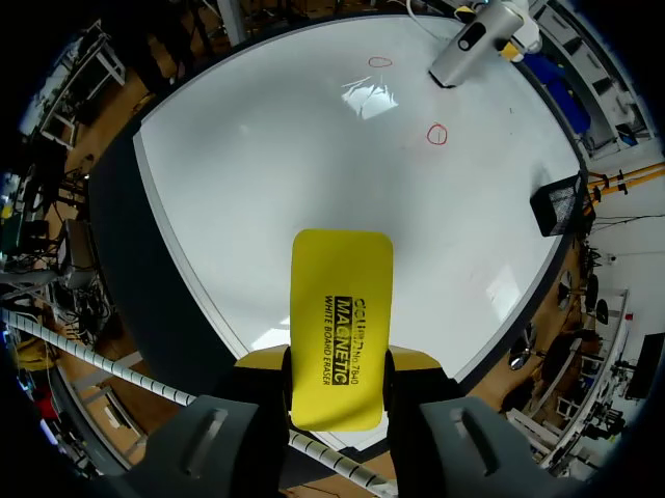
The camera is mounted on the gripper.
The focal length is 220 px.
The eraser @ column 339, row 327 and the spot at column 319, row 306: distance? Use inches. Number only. 0.5
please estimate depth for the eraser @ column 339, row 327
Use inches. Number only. 3.6
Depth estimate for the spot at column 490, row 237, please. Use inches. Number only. 9.1
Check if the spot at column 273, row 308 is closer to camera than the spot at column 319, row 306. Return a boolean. False
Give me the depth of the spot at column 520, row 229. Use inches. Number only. 9.3
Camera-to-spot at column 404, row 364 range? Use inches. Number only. 3.2
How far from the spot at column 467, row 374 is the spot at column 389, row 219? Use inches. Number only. 9.0
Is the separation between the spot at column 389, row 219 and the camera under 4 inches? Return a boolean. False
